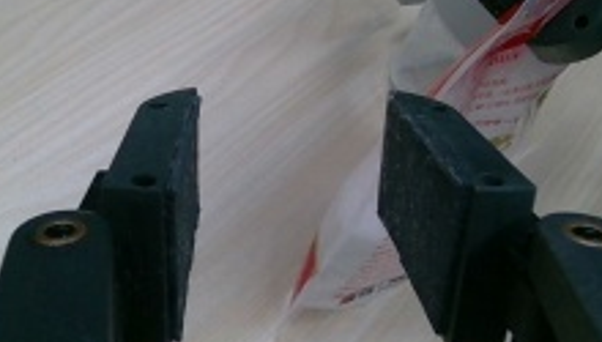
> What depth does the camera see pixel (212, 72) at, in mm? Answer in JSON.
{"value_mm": 356}
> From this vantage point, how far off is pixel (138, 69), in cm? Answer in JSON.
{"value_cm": 34.2}
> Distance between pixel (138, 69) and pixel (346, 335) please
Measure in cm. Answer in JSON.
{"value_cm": 18.8}
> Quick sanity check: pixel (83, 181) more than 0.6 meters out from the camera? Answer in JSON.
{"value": false}
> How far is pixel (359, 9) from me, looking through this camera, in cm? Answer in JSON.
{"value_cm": 42.8}
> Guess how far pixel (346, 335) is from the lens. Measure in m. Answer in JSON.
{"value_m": 0.285}
